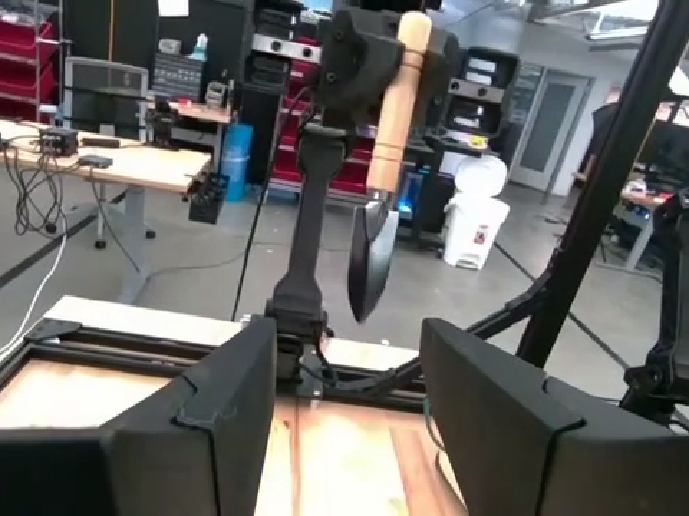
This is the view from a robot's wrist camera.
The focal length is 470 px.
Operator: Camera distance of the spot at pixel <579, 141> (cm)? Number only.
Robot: 552.6
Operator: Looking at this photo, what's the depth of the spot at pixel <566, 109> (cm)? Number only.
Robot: 546.4
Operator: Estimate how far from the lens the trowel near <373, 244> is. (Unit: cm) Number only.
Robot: 26.4
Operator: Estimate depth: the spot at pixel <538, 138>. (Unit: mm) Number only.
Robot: 5620
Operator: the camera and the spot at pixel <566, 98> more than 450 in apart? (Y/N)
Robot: N
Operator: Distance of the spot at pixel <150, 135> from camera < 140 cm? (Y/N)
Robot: N
